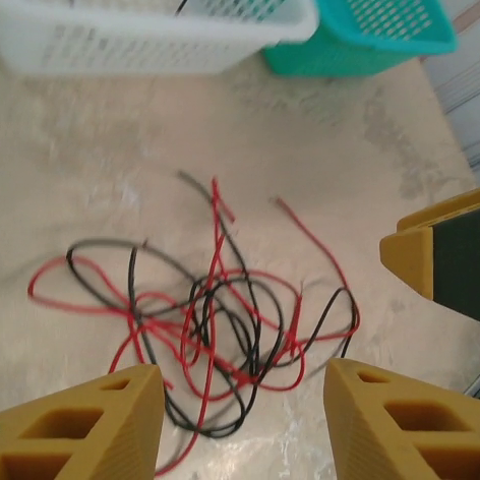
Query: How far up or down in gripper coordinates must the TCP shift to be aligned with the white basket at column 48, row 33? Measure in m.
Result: Up by 0.076m.
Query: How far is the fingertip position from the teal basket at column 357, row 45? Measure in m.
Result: 0.353m.
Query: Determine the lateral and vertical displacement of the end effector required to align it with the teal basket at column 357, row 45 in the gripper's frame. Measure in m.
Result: Right by 0.107m / up by 0.069m.
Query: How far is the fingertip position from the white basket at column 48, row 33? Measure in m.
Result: 0.223m.
